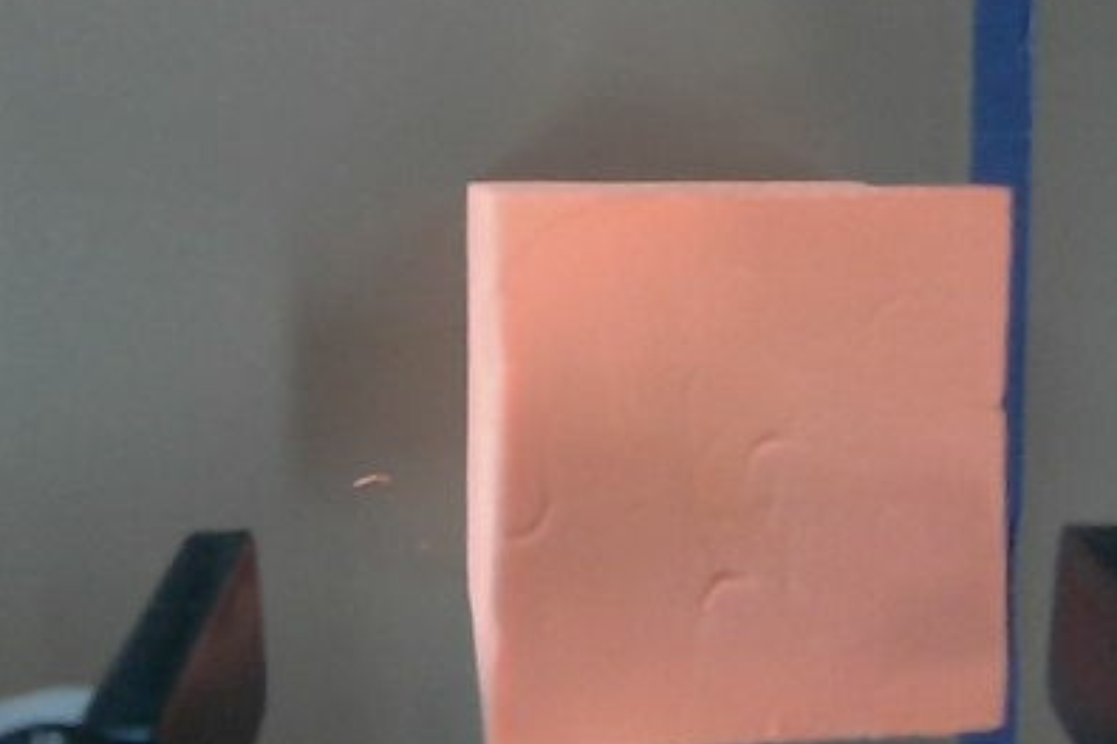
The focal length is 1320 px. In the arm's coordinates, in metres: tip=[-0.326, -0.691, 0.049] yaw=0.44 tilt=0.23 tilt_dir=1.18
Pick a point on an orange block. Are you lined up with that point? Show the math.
Orange block: pixel (739, 468)
Going straight down, the gripper lands at: (652, 571)
Offset right in the image ≈ 0.006 m
Offset up in the image ≈ 0.015 m
Image right, in the arm's axes = (cos(yaw), sin(yaw)) = (cos(0.44), sin(0.44)) = (0.905, 0.426)
Image up, in the arm's axes = (-sin(yaw), cos(yaw)) = (-0.426, 0.905)
Move = offset right × image right + offset up × image up = 0.006 × (0.905, 0.426) + 0.015 × (-0.426, 0.905) = (-0.001, 0.016) m
New position = tip + move = (-0.326, -0.691) + (-0.001, 0.016) = (-0.327, -0.675) m
Distance to move = √((-0.001)² + 0.016²) = 0.016 m
Lined up (within 0.02 m)? 0.016 < 0.02, so yes
